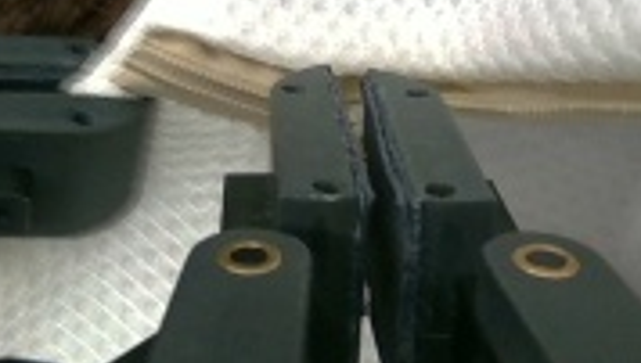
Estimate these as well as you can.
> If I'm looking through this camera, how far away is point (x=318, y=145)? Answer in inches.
3.3 inches, roughly.
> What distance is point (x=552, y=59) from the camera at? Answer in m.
Maybe 0.106 metres.
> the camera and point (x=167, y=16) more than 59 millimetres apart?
Yep
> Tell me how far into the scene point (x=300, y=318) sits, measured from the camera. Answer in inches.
Approximately 2.5 inches.
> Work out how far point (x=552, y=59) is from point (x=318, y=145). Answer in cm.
4.1 centimetres or so.
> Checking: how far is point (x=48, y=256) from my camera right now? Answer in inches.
I'd estimate 5.5 inches.
